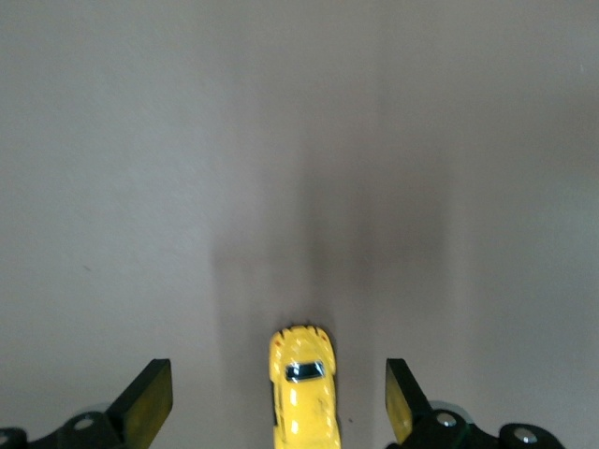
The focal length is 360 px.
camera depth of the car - 22 centimeters.
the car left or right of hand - Right.
